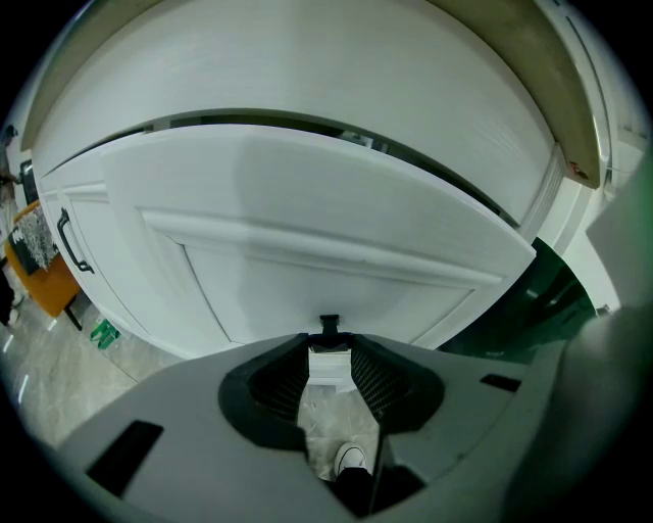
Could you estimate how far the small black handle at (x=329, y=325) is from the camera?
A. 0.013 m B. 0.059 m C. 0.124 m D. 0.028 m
C
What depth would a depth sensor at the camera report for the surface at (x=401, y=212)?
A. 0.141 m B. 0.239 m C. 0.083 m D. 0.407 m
C
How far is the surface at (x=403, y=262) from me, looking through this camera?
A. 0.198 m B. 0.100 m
B
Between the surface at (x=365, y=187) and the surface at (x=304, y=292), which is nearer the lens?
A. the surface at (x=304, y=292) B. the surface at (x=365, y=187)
B
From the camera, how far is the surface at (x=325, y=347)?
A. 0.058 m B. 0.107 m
B
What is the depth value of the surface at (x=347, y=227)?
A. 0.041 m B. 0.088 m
B
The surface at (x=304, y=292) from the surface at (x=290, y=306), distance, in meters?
0.021 m.
